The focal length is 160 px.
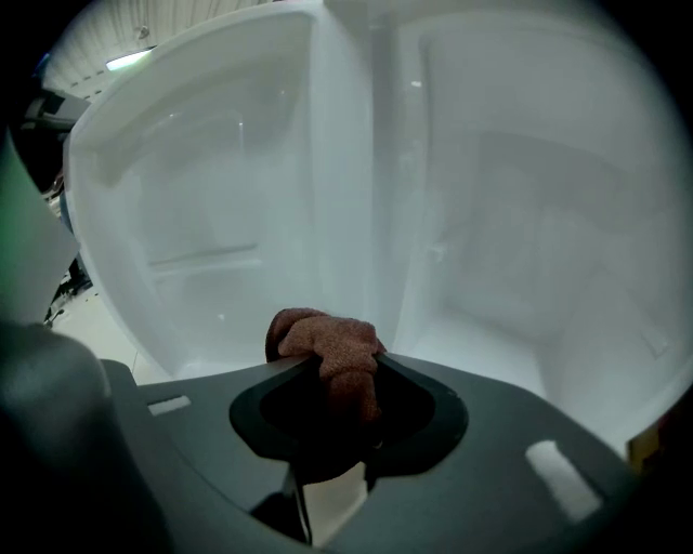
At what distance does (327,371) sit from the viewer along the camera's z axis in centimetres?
7.7

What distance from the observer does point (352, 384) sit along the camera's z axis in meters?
0.073

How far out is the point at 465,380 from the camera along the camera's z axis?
0.054m

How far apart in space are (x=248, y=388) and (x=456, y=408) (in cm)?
7.6

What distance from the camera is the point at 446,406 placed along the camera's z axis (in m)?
0.042

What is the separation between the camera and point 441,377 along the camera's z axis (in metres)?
0.060

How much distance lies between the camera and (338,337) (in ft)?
0.294

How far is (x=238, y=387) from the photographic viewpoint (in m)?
0.049

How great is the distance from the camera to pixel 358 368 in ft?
0.253

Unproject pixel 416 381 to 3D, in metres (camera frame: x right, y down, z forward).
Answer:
(0.029, 0.047, 0.060)

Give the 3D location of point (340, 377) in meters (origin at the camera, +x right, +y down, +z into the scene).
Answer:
(-0.005, 0.053, 0.075)

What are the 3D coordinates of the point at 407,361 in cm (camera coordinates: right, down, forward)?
(3.1, 4.8, 7.8)

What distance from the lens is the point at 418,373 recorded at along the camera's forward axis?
65 mm
